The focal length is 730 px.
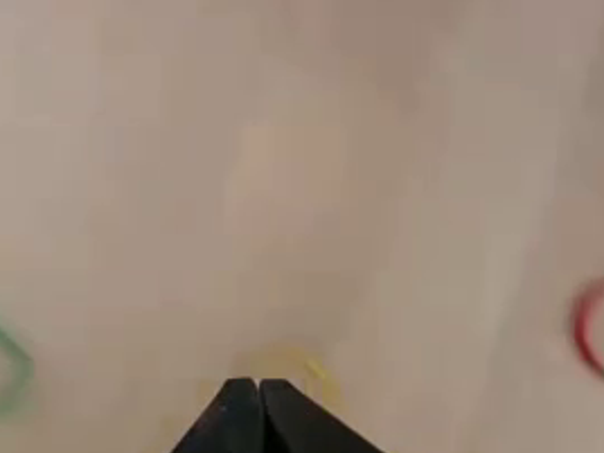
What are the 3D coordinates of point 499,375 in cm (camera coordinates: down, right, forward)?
(4.5, 5.7, 22.8)

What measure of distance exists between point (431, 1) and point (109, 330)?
14.4 cm

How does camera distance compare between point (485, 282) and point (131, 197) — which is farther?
point (485, 282)

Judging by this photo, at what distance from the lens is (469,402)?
22.4 cm

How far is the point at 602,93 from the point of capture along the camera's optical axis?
10.00 inches

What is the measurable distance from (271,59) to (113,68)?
0.048m

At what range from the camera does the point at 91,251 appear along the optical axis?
206 millimetres

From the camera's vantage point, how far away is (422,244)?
0.230m

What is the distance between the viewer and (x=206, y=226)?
0.216 metres

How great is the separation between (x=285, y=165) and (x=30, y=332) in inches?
3.55

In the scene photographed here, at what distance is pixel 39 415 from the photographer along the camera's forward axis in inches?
7.62

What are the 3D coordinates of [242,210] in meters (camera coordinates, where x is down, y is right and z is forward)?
(-0.005, -0.018, 0.219)

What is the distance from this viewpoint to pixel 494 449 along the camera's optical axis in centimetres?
22.3

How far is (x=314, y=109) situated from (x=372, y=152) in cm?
2.2

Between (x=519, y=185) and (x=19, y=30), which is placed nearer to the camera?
(x=19, y=30)

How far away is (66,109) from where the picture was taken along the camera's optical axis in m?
0.212

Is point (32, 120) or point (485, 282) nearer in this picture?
point (32, 120)

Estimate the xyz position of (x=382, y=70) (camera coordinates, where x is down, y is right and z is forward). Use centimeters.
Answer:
(-4.8, 2.3, 23.8)

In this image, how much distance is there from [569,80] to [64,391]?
0.184m

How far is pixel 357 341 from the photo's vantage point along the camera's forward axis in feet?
0.721

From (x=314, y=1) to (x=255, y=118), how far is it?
1.68 inches
